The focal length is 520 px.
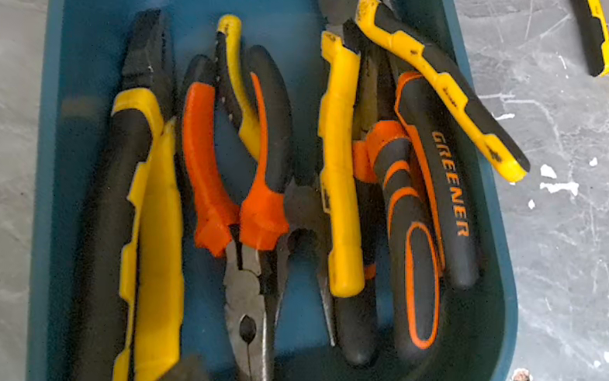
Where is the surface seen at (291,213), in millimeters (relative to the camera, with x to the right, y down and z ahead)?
(-3, 8, 249)

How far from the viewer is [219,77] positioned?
0.277 metres

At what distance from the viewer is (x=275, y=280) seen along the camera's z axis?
25.4 cm

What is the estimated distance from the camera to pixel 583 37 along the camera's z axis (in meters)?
0.287

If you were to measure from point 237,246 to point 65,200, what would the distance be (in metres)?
0.068

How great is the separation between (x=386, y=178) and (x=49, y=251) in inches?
4.71

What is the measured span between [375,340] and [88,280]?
109mm

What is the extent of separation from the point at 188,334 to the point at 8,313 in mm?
72

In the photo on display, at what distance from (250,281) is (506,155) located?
0.398 feet

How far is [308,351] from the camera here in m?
0.261

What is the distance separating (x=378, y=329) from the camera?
0.835 feet

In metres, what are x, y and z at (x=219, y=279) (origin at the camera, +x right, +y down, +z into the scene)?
(-0.034, 0.036, 0.269)

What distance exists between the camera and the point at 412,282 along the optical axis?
0.209 metres

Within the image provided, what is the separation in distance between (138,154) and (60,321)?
63 millimetres

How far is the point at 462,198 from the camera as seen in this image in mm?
213

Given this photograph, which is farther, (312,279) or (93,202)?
(312,279)

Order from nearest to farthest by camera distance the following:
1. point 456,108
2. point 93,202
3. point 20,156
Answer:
point 456,108
point 93,202
point 20,156

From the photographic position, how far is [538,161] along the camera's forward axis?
27.6cm

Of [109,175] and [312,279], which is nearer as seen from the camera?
[109,175]

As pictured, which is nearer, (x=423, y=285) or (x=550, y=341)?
(x=423, y=285)

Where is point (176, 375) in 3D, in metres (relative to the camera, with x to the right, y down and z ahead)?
(-0.020, 0.028, 0.105)

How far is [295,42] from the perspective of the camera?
29.2 centimetres

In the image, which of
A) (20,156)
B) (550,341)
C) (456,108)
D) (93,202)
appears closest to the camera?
(456,108)
